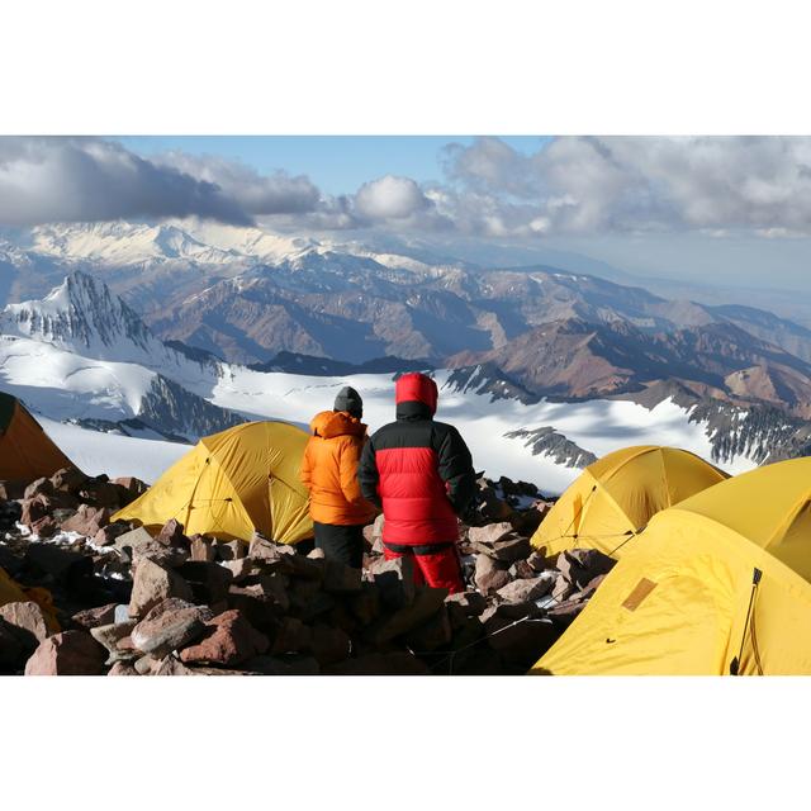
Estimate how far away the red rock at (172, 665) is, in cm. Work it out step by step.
Endpoints: (151, 669), (193, 669)
Real size ≈ 31.3 cm
Apparent size = 193 − 151 = 42 px
Focal length ≈ 840 px
Depth = focal length × real size / apparent size = 840 × 31.3 / 42 = 626.0 cm
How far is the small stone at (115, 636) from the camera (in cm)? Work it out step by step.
Endpoints: (90, 631), (132, 631)
Real size ≈ 33.9 cm
Apparent size = 132 − 90 = 42 px
Depth = focal length × real size / apparent size = 840 × 33.9 / 42 = 678.0 cm
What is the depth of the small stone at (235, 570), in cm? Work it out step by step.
Endpoints: (221, 566), (252, 561)
Real size ≈ 31.0 cm
Apparent size = √((252 − 221)² + (566 − 561)²) = 31 px
Depth = focal length × real size / apparent size = 840 × 31.0 / 31 = 840.0 cm
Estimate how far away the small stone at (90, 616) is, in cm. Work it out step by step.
Endpoints: (70, 620), (114, 609)
Real size ≈ 40.7 cm
Apparent size = √((114 − 70)² + (620 − 609)²) = 45 px
Depth = focal length × real size / apparent size = 840 × 40.7 / 45 = 759.7 cm
